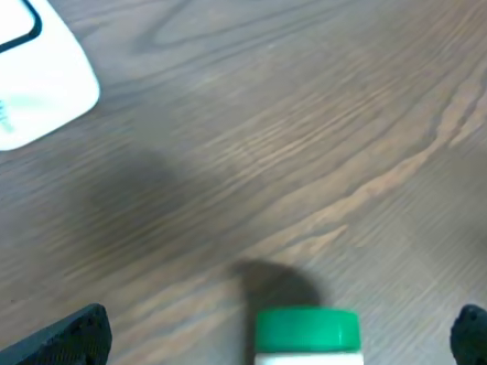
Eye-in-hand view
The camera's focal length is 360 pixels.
Question: What is the separation between the fingertips and the green lid? A rough figure will do. Don't use digits.
Answer: eleven centimetres

